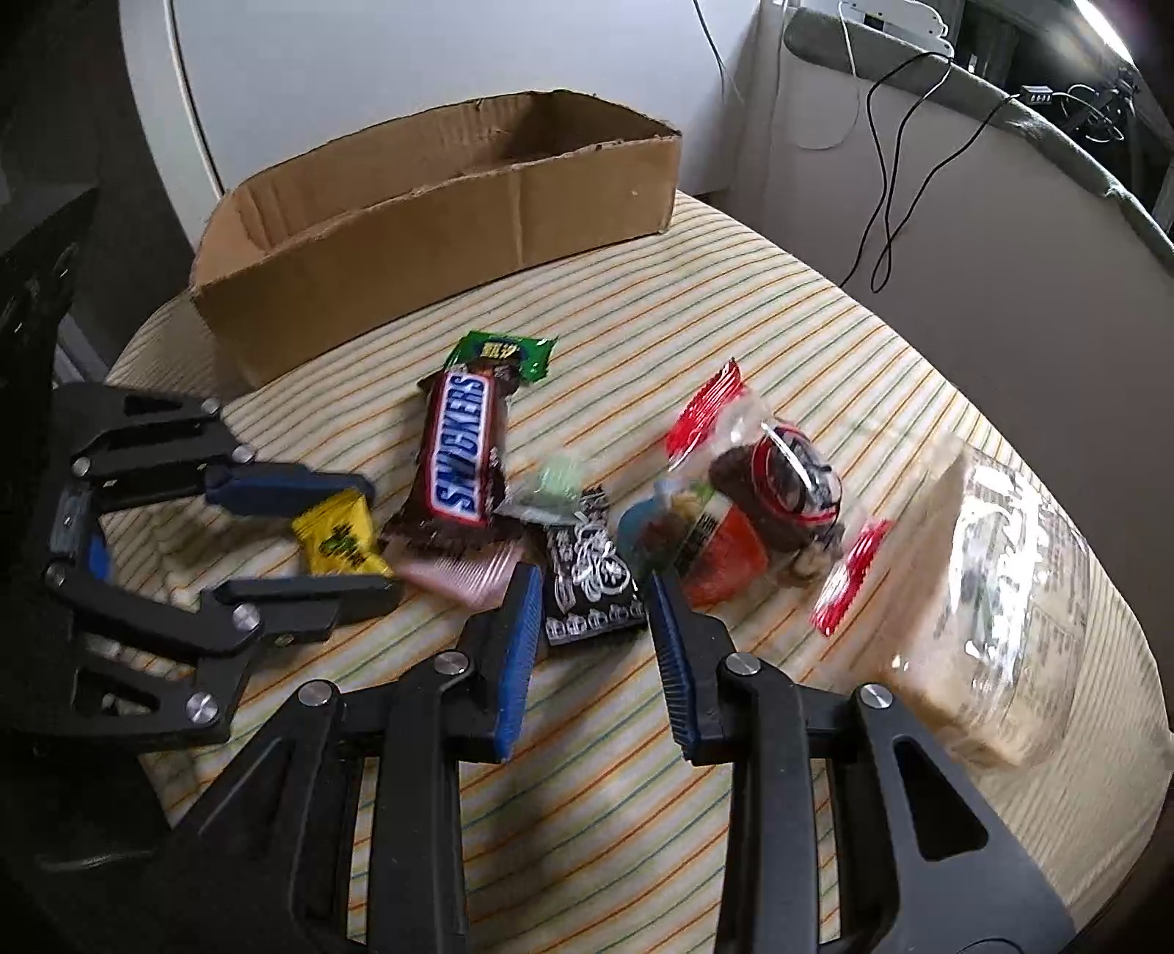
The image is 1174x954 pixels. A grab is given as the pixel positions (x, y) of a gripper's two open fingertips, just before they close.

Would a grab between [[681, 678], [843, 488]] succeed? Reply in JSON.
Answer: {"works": false, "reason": "slips"}

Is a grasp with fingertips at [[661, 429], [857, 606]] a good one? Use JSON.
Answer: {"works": true}

